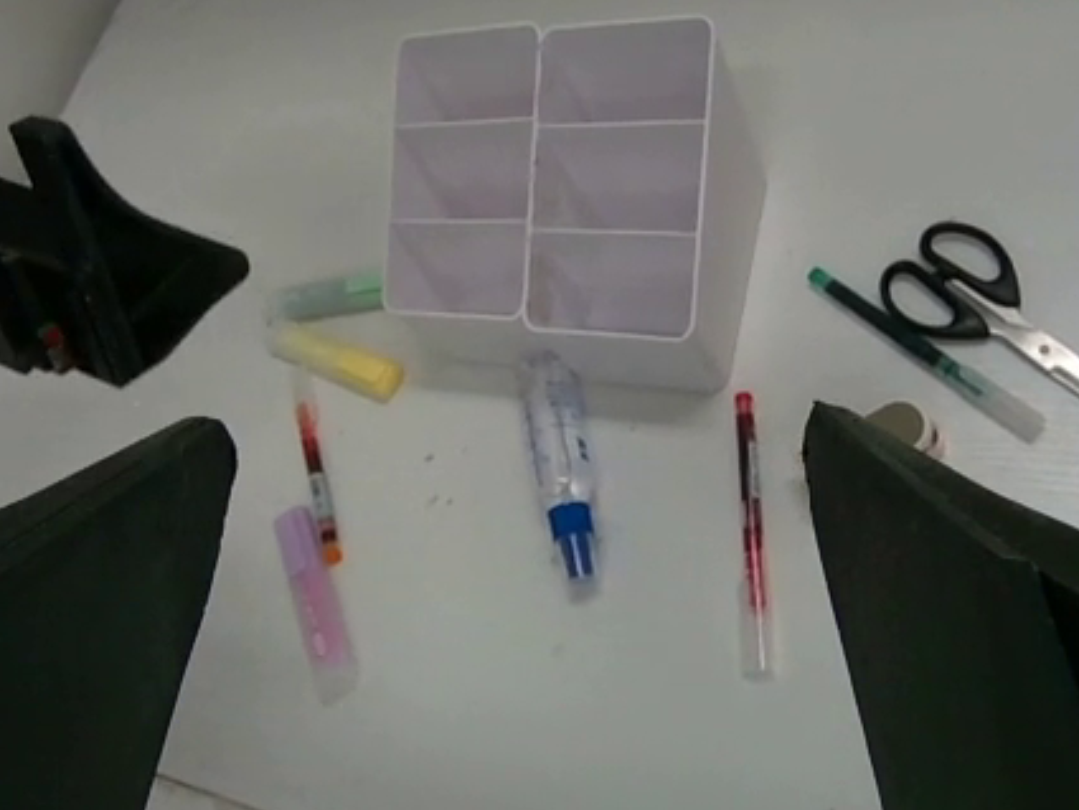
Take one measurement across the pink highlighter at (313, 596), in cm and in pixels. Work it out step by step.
Physical size: about 11.2 cm
Endpoints: (289, 511), (342, 694)
Apparent size = sqrt((342 - 289)^2 + (694 - 511)^2) = 191 px
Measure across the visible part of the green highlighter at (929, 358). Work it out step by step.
Physical size: about 14.0 cm
Endpoints: (808, 278), (1039, 432)
Apparent size = sqrt((1039 - 808)^2 + (432 - 278)^2) = 278 px
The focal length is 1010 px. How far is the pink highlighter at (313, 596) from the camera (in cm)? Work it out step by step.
Distance = focal length * physical size / apparent size = 1010 * 11.2 / 191 = 59.2 cm
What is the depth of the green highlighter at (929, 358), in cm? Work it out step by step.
Distance = focal length * physical size / apparent size = 1010 * 14.0 / 278 = 50.9 cm
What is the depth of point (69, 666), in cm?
10.0
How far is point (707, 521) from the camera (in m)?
0.513
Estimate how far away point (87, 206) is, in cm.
35.0
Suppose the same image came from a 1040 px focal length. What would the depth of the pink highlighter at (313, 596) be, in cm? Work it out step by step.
Distance = focal length * physical size / apparent size = 1040 * 11.2 / 191 = 61.0 cm
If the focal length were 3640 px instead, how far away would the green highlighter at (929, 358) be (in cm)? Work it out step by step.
Distance = focal length * physical size / apparent size = 3640 * 14.0 / 278 = 183.3 cm
